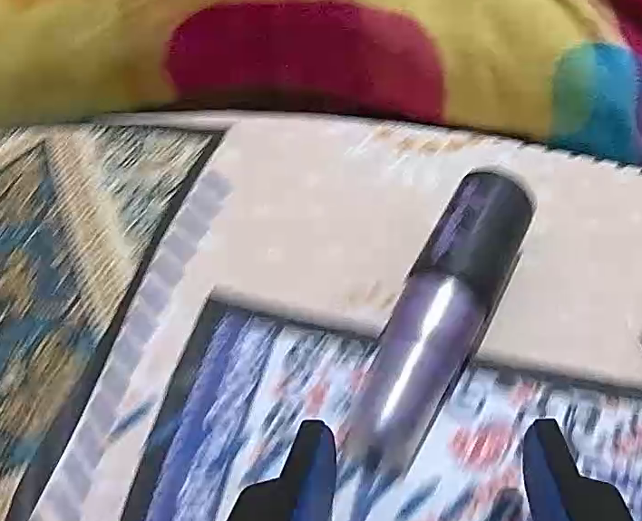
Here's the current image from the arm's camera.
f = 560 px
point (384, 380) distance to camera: 12.7cm
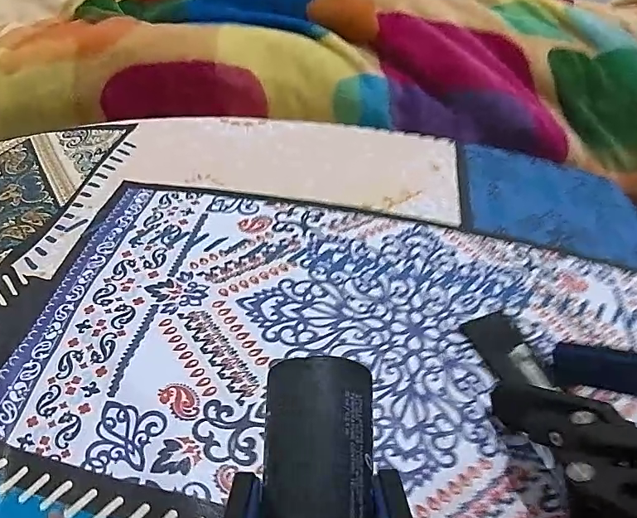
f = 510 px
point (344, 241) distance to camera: 24.2cm
